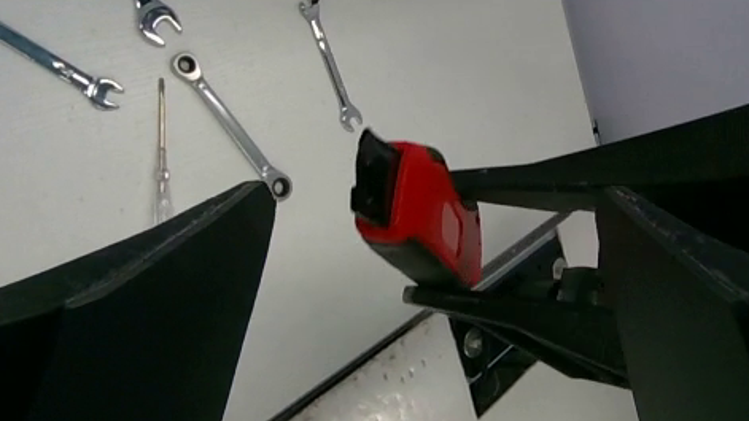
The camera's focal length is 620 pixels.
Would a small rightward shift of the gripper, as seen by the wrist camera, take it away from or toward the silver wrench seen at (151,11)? away from
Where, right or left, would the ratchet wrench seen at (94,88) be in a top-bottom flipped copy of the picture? left
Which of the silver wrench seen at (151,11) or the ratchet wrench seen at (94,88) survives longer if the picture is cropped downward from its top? the ratchet wrench
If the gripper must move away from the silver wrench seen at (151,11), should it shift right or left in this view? right
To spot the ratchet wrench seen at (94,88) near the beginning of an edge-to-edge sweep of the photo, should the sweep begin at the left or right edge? left
